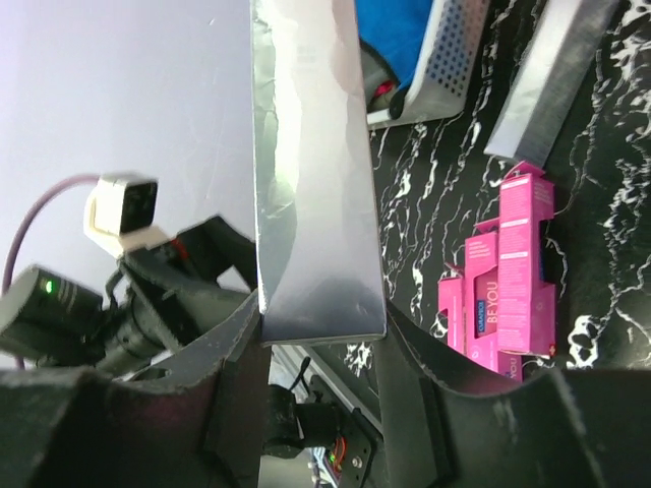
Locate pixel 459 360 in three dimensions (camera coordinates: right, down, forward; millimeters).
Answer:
(27, 23, 82)

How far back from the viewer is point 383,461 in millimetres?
507

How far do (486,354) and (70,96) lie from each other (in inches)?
27.91

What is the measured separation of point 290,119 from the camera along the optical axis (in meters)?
0.125

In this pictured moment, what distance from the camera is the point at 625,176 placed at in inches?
12.57

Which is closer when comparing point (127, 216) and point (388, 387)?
point (388, 387)

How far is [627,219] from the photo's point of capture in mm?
312

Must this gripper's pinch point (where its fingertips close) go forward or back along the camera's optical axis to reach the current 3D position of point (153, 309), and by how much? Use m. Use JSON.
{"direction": "forward", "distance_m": 0.107}

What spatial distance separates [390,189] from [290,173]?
500 mm

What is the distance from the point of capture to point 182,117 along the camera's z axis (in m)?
0.706

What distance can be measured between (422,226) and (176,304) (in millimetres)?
349

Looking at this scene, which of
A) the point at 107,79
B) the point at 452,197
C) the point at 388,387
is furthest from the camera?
the point at 107,79

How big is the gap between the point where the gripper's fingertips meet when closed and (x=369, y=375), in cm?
45.3

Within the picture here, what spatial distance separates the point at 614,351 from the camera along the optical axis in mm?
303

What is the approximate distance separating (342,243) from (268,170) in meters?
0.032

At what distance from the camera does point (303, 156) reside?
0.123m

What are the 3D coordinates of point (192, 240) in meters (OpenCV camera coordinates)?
(-0.117, -0.007, 0.340)

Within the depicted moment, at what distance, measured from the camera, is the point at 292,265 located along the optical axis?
0.116 metres

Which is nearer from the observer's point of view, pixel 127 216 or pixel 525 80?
pixel 127 216

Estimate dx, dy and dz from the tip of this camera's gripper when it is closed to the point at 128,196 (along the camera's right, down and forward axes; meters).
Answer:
(-0.146, -0.057, 0.143)

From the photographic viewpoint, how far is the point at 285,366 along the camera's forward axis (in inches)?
31.98

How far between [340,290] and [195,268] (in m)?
0.239

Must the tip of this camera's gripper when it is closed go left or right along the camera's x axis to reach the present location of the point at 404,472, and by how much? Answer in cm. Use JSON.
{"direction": "right", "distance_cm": 1.7}

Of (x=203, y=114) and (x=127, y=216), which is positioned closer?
(x=127, y=216)

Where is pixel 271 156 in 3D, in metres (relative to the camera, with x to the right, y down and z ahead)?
(-0.018, -0.029, 0.123)

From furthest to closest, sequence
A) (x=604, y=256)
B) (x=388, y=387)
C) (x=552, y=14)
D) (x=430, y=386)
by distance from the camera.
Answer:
(x=552, y=14)
(x=604, y=256)
(x=388, y=387)
(x=430, y=386)

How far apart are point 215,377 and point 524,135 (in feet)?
1.223
